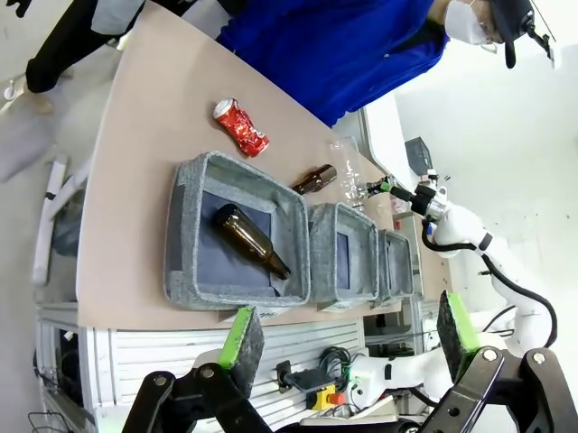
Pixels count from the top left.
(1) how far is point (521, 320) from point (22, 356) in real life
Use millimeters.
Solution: 1599 millimeters.
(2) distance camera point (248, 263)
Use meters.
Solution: 0.606 meters.
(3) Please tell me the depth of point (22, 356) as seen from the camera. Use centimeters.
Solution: 80.1 centimeters.
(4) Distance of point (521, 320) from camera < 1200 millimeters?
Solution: Yep.
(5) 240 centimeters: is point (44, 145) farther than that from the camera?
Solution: Nope.
